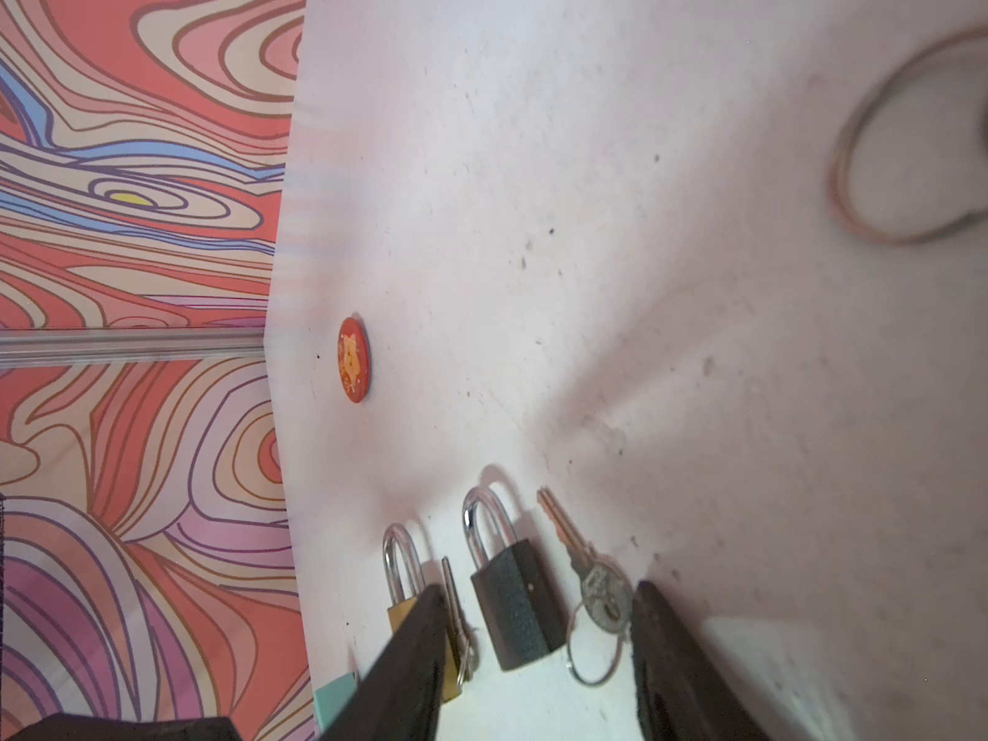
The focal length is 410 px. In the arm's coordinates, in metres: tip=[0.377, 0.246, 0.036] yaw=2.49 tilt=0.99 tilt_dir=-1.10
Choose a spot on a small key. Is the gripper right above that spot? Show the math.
Small key: at (594, 590)
Where the gripper would land: (598, 570)
Offset right in the picture ≈ -0.001 m
Offset up in the picture ≈ -0.006 m
Picture right, in the arm's axes = (cos(yaw), sin(yaw)) = (cos(2.49), sin(2.49)) = (-0.795, 0.606)
Picture up, in the arm's axes = (-sin(yaw), cos(yaw)) = (-0.606, -0.795)
Move = offset right * picture right + offset up * picture up = -0.001 * (-0.795, 0.606) + (-0.006) * (-0.606, -0.795) = (0.004, 0.004) m
New position = tip + move = (0.377, 0.246) + (0.004, 0.004) = (0.381, 0.250) m
Distance to move = sqrt(0.004^2 + 0.004^2) = 0.006 m
Lined up (within 0.02 m)? 0.006 < 0.02, so yes
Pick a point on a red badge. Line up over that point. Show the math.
Red badge: at (352, 359)
Where the gripper would land: (598, 570)
Offset right in the picture ≈ -0.195 m
Offset up in the picture ≈ 0.041 m
Picture right, in the arm's axes = (cos(yaw), sin(yaw)) = (cos(2.49), sin(2.49)) = (-0.795, 0.606)
Picture up, in the arm's axes = (-sin(yaw), cos(yaw)) = (-0.606, -0.795)
Move = offset right * picture right + offset up * picture up = -0.195 * (-0.795, 0.606) + 0.041 * (-0.606, -0.795) = (0.130, -0.151) m
New position = tip + move = (0.377, 0.246) + (0.130, -0.151) = (0.507, 0.095) m
Distance to move = sqrt(0.130^2 + (-0.151)^2) = 0.199 m
Lined up before moving (within 0.02 m)? 0.199 >= 0.02, so no
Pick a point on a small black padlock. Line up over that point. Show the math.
Small black padlock: at (520, 610)
Where the gripper would land: (598, 570)
Offset right in the picture ≈ -0.019 m
Offset up in the picture ≈ -0.016 m
Picture right, in the arm's axes = (cos(yaw), sin(yaw)) = (cos(2.49), sin(2.49)) = (-0.795, 0.606)
Picture up, in the arm's axes = (-sin(yaw), cos(yaw)) = (-0.606, -0.795)
Move = offset right * picture right + offset up * picture up = -0.019 * (-0.795, 0.606) + (-0.016) * (-0.606, -0.795) = (0.025, 0.001) m
New position = tip + move = (0.377, 0.246) + (0.025, 0.001) = (0.402, 0.247) m
Distance to move = sqrt(0.025^2 + 0.001^2) = 0.025 m
Lined up before moving (within 0.02 m)? 0.025 >= 0.02, so no
